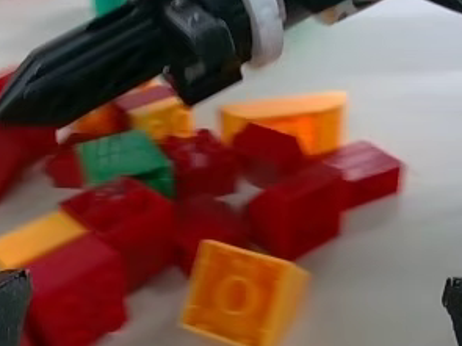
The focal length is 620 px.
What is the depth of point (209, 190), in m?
0.281
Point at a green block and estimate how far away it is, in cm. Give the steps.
Pixel: (124, 154)
Edge pixels: (76, 151), (171, 166)
Span in the image = sqrt((171 - 76)^2 + (166 - 151)^2) = 96 px
Actual span ≈ 4.2 cm
Distance = focal length * actual span / span in the image = 620 * 4.2 / 96 = 27.1 cm
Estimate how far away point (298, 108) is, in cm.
30.2
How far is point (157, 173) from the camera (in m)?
0.259
